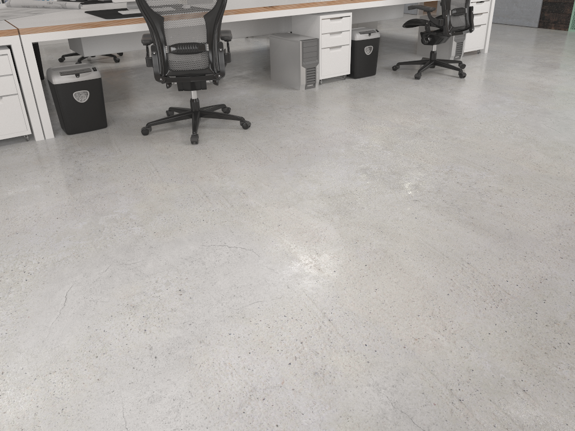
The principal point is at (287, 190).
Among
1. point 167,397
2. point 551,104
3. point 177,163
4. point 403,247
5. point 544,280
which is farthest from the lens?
point 551,104

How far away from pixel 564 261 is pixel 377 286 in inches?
32.1

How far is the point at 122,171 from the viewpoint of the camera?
3036 millimetres

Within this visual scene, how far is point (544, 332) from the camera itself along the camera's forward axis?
5.56 feet

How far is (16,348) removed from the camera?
1679 mm

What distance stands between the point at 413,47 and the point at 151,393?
6023mm

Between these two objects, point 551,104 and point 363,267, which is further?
point 551,104

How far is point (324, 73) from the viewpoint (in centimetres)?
483

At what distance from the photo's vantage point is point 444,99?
4.31 meters

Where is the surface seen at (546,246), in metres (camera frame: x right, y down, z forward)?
(1.13, 0.24, 2.18)

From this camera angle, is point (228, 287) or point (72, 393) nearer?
point (72, 393)

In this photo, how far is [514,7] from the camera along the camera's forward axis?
8135 millimetres

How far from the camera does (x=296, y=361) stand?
1.60 meters

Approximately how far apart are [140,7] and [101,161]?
1.02 meters

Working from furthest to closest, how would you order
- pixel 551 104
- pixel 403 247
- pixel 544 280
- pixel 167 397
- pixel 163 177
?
pixel 551 104 → pixel 163 177 → pixel 403 247 → pixel 544 280 → pixel 167 397

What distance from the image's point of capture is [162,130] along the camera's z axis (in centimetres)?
372

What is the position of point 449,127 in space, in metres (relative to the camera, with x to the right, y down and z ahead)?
(1.19, -0.46, 3.65)

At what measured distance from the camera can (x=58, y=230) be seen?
7.86 feet

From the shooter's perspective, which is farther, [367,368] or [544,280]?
[544,280]

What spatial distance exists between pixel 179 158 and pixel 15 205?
3.22ft

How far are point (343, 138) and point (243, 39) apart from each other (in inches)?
180

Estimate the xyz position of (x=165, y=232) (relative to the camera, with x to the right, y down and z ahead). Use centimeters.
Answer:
(-58, 20, 236)

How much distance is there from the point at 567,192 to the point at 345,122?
1643 millimetres
